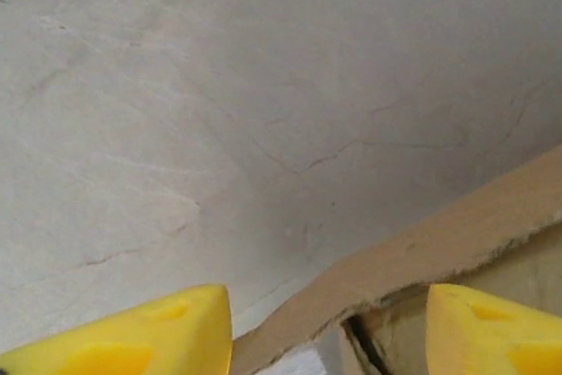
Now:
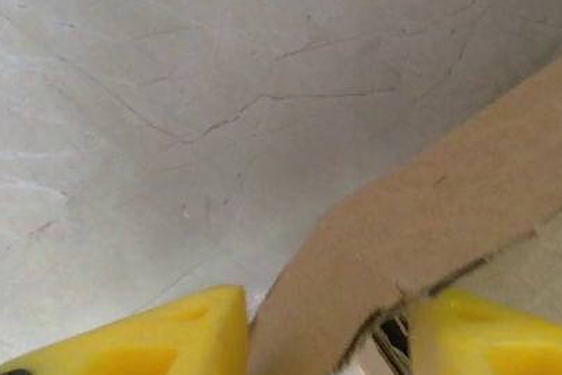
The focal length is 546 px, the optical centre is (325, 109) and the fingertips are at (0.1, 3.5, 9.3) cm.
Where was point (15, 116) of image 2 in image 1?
[171, 139]
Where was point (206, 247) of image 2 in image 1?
[302, 261]
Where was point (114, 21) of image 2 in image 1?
[250, 73]
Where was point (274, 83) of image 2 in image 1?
[366, 131]
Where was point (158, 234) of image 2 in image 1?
[265, 246]
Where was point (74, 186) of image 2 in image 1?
[206, 198]
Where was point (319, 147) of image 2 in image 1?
[398, 187]
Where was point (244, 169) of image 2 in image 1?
[337, 199]
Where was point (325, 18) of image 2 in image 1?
[409, 83]
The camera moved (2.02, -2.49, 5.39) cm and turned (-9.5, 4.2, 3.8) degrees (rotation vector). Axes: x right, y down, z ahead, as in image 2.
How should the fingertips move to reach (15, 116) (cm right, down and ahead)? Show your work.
Match in image 1: (171, 139)
Lens distortion: small
Corrected for the turn = (171, 139) rotated by (9.5, -4.2, -3.8) degrees = (126, 60)
Shift in x = 126 - 15 = 111 px
Pixels from centre = 126 - 325 = -199 px
Depth = (focal length × move right - pixels from centre × move ahead) / shift = (546 × 2.02 - (-199) × 5.39) / 111 = (1102.92 - (-1072.61)) / 111 = 2175.53 / 111 = 19.6 cm
Right of the camera = (x - centre x) × depth / focal length = (15 - 325) × 19.6 / 546 = -11.1 cm
Down from the camera = (y - centre y) × depth / focal length = (116 - 109) × 19.6 / 546 = 0.3 cm
Offset = (right, down, depth) - fingertips = (-11.1, 0.3, 19.6) - (0.1, 3.5, 9.3) = (-11.2, -3.2, 10.3) cm
If I closed now, would that point be between the fingertips? no
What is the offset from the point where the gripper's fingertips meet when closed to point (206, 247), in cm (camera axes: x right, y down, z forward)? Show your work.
Match in image 1: (302, 261)
Lens distortion: small
Corrected for the turn = (302, 261) rotated by (9.5, -4.2, -3.8) degrees = (270, 170)
Shift in y = 170 - 247 = -77 px
Pixels from centre = 170 - 109 = 61 px
Depth = (focal length × move down - pixels from centre × move ahead) / shift = (546 × (-2.49) - 61 × 5.39) / (-77) = (-1359.54 - 328.79) / (-77) = -1688.33 / (-77) = 21.9 cm
Right of the camera = (x - centre x) × depth / focal length = (206 - 325) × 21.9 / 546 = -4.8 cm
Down from the camera = (y - centre y) × depth / focal length = (247 - 109) × 21.9 / 546 = 5.5 cm
Offset = (right, down, depth) - fingertips = (-4.8, 5.5, 21.9) - (0.1, 3.5, 9.3) = (-4.9, 2.0, 12.6) cm
If I closed now, would that point be between the fingertips? no
